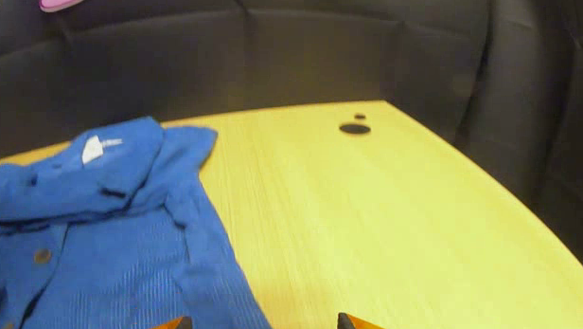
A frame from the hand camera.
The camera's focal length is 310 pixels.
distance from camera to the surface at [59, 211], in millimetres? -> about 261 mm
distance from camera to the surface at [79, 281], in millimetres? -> about 197 mm
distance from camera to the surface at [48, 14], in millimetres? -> about 354 mm
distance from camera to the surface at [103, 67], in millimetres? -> about 463 mm
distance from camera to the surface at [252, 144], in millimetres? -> about 460 mm
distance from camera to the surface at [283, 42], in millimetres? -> about 527 mm
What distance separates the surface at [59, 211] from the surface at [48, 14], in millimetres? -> about 439 mm
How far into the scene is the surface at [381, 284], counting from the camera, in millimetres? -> about 213 mm
